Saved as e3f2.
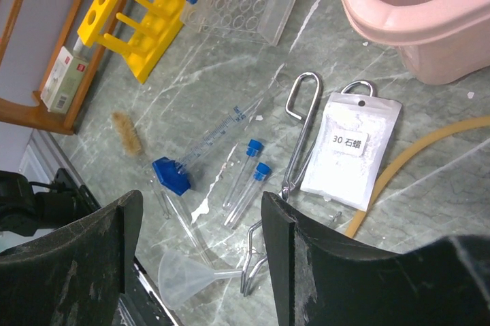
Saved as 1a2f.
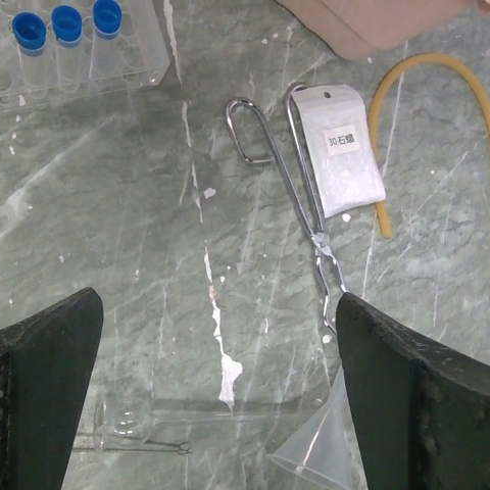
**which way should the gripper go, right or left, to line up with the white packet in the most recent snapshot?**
Right

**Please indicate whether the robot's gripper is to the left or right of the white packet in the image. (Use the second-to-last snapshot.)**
Left

